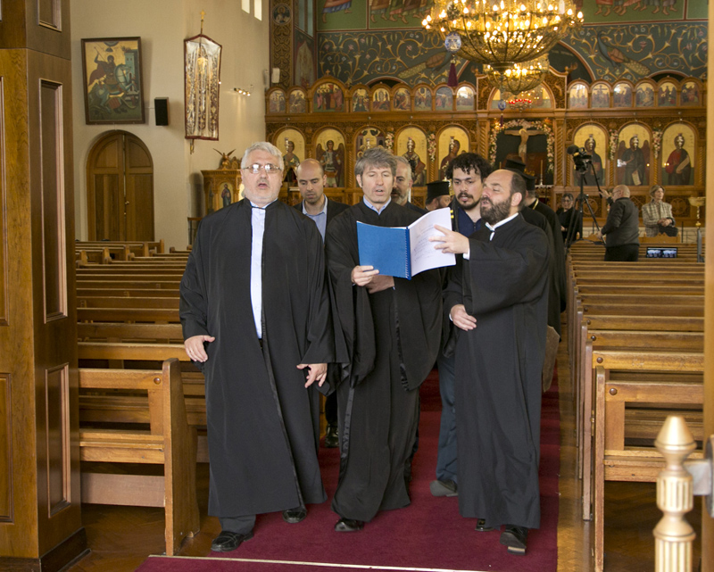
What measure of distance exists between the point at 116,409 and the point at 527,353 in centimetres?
201

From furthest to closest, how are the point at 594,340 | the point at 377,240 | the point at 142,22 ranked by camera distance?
1. the point at 142,22
2. the point at 594,340
3. the point at 377,240

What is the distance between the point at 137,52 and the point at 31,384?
1288 cm

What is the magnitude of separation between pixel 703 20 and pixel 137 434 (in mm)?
21921

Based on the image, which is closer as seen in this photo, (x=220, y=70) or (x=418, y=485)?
(x=418, y=485)

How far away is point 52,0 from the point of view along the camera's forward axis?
133 inches

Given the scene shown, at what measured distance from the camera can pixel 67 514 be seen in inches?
140

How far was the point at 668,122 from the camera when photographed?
1814cm

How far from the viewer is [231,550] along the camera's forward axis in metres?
3.53

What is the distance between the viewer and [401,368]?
12.8 feet

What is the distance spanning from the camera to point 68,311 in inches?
140

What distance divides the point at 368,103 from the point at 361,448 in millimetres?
15304

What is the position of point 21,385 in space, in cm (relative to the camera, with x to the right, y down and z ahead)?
(-138, 41, 332)

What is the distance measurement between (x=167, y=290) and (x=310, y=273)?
2827 millimetres

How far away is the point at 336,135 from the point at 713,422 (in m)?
16.8

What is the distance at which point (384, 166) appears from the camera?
3781mm

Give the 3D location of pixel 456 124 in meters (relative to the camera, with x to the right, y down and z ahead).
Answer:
(2.28, -3.70, 18.41)

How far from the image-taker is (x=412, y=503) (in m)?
4.10

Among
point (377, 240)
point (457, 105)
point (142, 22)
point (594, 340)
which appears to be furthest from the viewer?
point (457, 105)

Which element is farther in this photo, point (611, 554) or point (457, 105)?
point (457, 105)

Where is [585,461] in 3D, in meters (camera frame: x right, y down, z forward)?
(1.11, 0.86, 3.91)

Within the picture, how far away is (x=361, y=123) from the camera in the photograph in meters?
18.3

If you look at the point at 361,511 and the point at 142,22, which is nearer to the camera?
the point at 361,511
